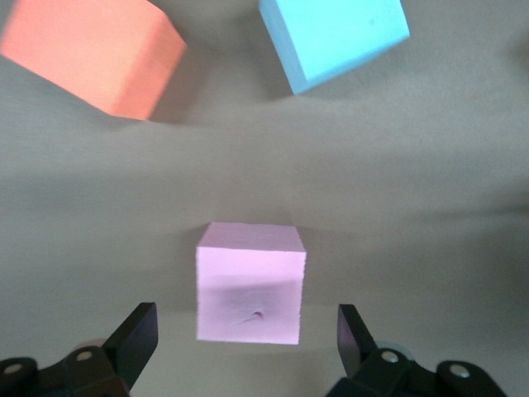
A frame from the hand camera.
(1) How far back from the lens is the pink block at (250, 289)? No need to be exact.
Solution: Estimated at 19cm.
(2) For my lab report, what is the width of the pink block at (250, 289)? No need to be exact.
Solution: I'd say 6cm.
